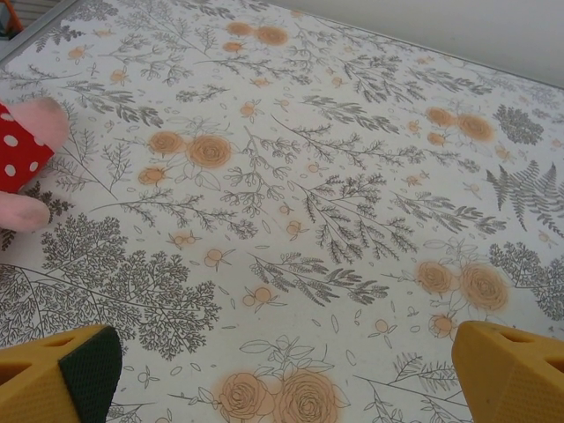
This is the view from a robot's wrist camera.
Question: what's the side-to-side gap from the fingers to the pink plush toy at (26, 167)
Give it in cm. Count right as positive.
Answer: -18.7

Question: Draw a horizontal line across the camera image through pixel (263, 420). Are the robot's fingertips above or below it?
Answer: above

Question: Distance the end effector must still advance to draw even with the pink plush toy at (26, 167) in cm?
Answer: 16.8

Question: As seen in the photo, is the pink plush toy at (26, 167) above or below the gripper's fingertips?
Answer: above

